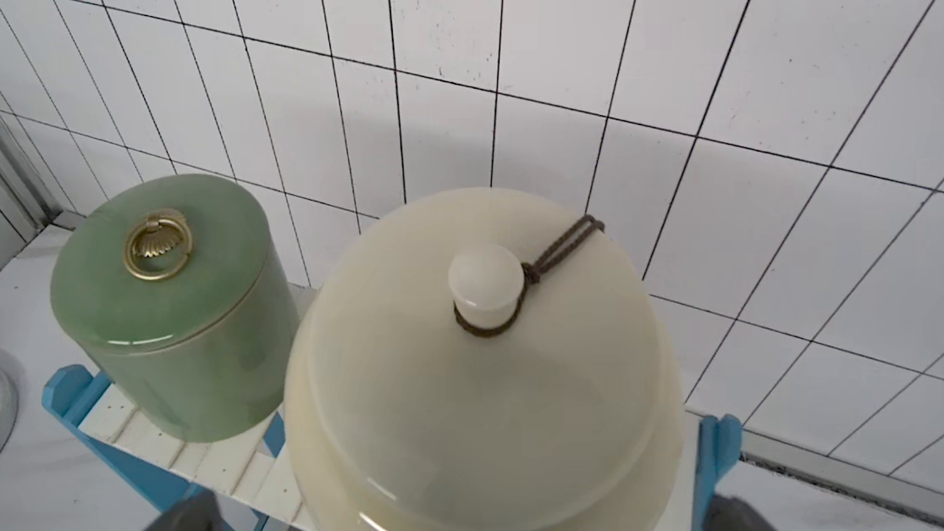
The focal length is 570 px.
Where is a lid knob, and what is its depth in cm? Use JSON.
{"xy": [485, 271], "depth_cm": 15.0}
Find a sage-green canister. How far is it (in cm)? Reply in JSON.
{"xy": [174, 306], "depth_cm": 20.2}
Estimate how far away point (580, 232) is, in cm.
17.7
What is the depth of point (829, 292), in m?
0.410
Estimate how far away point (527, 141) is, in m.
0.421
